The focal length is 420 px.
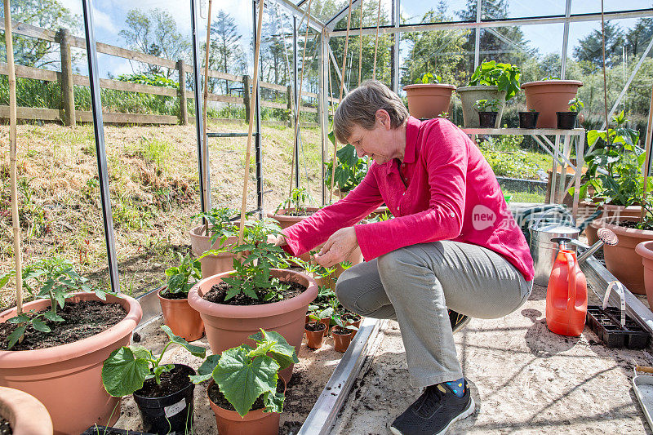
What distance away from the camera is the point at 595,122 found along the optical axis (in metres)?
4.45

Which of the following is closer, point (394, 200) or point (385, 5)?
point (394, 200)

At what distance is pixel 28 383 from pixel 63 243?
72.5 inches

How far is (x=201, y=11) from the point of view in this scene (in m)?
2.52

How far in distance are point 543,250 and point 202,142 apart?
7.25 ft

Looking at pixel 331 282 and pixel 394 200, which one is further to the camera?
pixel 331 282

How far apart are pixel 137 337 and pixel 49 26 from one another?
5.27 ft

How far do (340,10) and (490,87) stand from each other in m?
1.66

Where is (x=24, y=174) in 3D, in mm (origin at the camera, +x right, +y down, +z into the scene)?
(-2096, -301, 2926)

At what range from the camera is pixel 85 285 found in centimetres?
144

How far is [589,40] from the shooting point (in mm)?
4082

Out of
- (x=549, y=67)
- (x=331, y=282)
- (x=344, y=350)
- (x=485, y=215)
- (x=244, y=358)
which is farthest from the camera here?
(x=549, y=67)

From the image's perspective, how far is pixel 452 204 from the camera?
1.25 m

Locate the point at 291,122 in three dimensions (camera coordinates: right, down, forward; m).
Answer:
(-0.37, -1.00, 4.44)

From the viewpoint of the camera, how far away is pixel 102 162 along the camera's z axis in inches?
75.7

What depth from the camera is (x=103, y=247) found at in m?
2.86

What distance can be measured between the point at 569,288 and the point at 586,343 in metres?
0.28

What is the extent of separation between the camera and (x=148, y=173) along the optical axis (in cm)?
359

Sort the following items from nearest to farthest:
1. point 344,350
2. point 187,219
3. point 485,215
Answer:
1. point 485,215
2. point 344,350
3. point 187,219

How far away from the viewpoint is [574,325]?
6.46 feet

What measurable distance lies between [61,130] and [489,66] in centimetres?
323

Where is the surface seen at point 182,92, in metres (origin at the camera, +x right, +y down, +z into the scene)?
(-1.13, -0.98, 3.30)

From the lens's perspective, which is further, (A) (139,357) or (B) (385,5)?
(B) (385,5)
